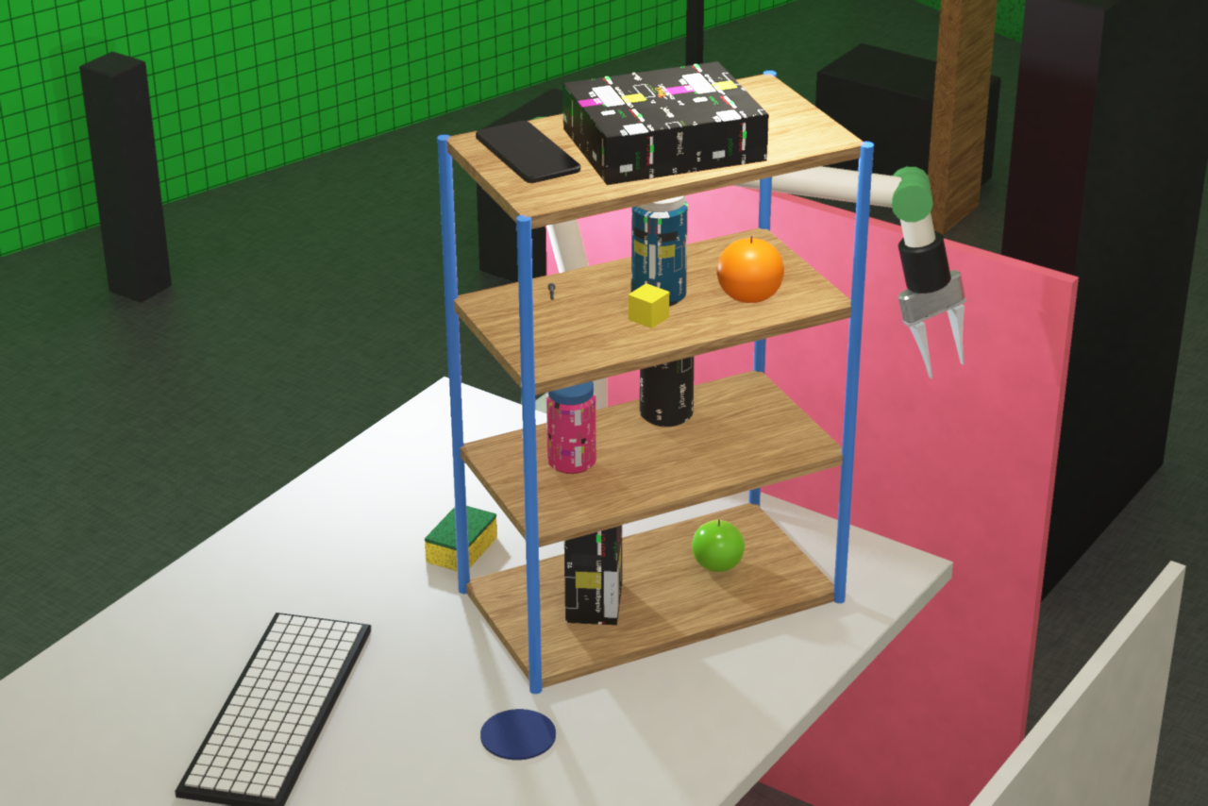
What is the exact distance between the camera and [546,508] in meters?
2.794

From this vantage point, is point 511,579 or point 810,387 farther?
point 810,387

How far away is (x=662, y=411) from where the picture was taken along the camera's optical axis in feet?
9.626

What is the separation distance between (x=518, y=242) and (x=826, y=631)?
2.454ft

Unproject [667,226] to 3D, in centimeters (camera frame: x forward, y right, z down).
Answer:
(271.9, 7.6, -21.1)

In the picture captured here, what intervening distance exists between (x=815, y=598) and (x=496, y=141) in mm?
767

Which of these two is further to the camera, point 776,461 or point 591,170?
point 776,461

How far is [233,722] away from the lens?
2.783 meters

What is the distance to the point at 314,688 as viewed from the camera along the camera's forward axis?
111.76 inches

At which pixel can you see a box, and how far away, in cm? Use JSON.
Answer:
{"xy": [664, 123], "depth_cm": 258.3}

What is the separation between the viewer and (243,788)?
2.676 m

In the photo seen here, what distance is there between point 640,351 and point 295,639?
616mm

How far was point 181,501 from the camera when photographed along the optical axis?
468.4 centimetres

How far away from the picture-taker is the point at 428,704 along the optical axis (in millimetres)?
2834

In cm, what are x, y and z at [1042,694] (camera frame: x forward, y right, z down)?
(413.6, 79.4, 52.8)

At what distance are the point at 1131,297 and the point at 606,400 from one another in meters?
1.425

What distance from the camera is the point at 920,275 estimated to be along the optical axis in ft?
10.196

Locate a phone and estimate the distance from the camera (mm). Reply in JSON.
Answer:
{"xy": [528, 152], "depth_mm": 2641}

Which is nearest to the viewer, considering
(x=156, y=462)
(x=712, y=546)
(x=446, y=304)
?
(x=446, y=304)
